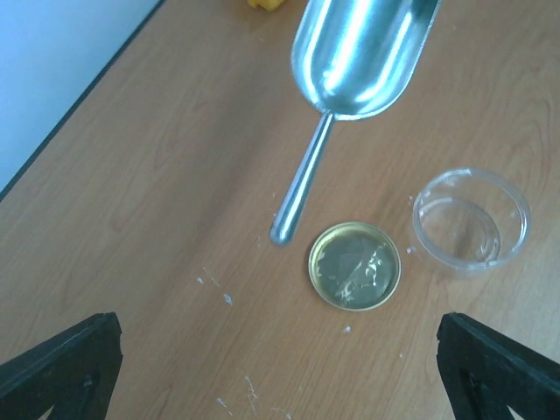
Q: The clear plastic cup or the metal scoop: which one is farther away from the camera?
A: the clear plastic cup
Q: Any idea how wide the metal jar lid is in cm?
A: 8.6 centimeters
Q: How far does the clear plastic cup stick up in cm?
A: 5.5 centimeters
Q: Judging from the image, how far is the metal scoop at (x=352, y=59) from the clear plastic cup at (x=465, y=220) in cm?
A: 22.9 centimeters
